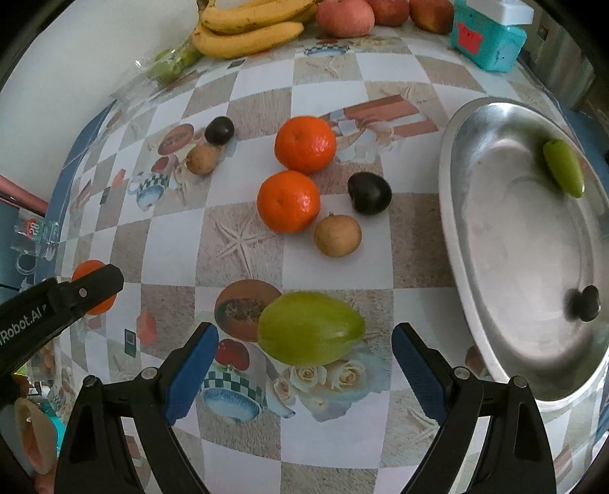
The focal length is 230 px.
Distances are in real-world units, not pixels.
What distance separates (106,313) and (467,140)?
35.8 cm

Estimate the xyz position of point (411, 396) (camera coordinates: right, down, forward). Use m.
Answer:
(0.065, 0.081, 0.112)

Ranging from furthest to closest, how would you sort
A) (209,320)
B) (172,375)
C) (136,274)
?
(136,274), (209,320), (172,375)

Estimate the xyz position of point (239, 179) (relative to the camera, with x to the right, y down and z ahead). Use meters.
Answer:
(-0.049, -0.063, 0.168)

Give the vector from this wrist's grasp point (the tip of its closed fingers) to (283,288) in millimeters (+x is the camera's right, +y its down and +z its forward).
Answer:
(-13, -19, 14)

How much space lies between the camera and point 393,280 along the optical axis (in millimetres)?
129

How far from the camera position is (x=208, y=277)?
0.512 feet

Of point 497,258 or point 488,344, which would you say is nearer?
point 488,344

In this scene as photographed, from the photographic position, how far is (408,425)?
108 millimetres

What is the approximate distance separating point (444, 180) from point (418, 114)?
9.0cm

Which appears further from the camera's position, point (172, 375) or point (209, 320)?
point (209, 320)

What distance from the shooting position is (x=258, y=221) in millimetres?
157

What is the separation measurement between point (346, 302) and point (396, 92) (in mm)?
183

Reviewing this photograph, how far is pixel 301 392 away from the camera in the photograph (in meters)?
0.127

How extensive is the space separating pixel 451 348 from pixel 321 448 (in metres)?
0.104

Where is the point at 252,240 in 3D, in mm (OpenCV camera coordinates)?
(-34, -14, 155)

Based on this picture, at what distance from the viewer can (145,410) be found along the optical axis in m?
0.048

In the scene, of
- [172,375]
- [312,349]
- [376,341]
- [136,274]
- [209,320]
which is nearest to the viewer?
[172,375]

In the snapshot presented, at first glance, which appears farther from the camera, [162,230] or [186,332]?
[162,230]

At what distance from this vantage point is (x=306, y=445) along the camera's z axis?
0.118 m

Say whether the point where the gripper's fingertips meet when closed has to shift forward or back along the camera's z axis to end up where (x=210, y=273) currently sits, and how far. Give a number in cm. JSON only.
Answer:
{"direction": "forward", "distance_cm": 2.7}

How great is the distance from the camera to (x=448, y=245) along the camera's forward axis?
9.6 centimetres

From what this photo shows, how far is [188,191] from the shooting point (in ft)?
0.585

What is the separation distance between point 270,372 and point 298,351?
4.4cm

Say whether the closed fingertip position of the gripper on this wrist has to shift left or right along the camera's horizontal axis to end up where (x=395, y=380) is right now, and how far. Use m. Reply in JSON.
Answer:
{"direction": "right", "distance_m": 0.053}

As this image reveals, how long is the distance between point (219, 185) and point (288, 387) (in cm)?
15.6

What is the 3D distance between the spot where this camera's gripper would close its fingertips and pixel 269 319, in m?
0.027
